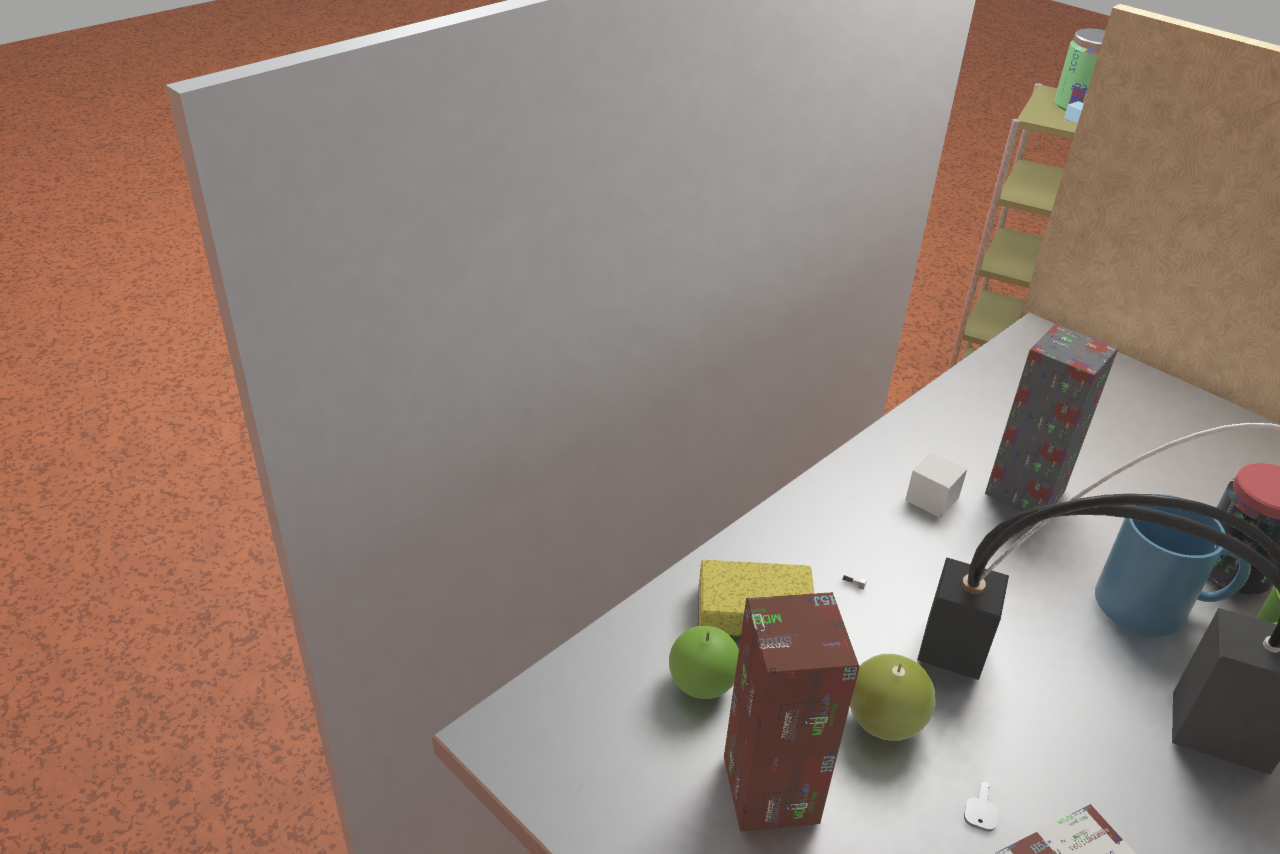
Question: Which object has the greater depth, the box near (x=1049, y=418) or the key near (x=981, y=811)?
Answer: box

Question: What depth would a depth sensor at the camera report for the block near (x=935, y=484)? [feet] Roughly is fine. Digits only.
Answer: 4

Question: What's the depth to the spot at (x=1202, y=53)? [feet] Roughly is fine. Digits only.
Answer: 4

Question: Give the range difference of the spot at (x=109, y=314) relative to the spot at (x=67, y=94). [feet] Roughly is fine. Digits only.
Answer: -4

